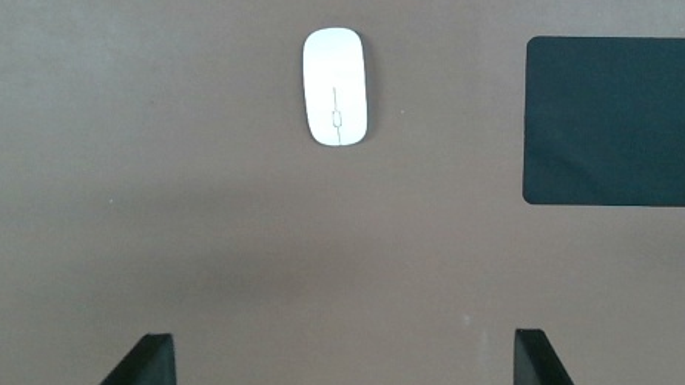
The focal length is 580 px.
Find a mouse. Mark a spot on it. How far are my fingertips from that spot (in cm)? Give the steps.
Where the fingertips would meet: at (347, 341), depth ≈ 16.4 cm
Mouse: at (335, 65), depth ≈ 54.1 cm
Ahead = object depth - fingertip depth = 54.1 - 16.4 = 37.7 cm
Right of the fingertips ≈ -3.5 cm
Down from the fingertips ≈ -11.8 cm
Distance = √(ahead² + right² + down²) = √(37.7² + (-3.5)² + (-11.8)²) = 39.7 cm
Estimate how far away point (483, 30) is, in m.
0.544
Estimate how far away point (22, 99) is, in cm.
56.8
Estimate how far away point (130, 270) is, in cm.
58.0
